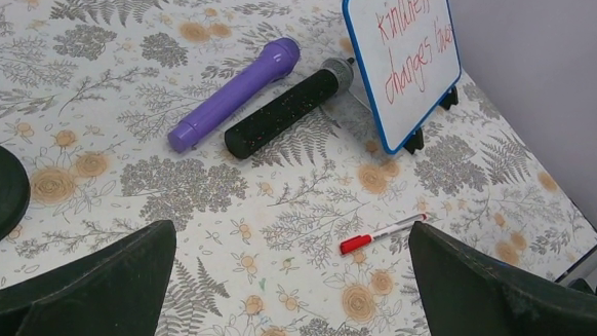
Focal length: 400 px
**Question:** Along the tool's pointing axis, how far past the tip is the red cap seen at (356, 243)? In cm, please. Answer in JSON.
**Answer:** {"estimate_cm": 16.1}

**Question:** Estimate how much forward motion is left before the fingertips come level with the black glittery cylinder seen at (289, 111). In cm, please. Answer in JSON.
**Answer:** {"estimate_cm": 30.1}

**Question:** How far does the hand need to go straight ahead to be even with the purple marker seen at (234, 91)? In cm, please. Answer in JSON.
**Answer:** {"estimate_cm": 30.5}

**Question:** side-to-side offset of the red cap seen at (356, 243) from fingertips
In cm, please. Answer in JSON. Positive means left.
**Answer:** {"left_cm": -6.9}

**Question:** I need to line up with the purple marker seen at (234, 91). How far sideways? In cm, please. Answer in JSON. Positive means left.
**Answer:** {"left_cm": 7.4}

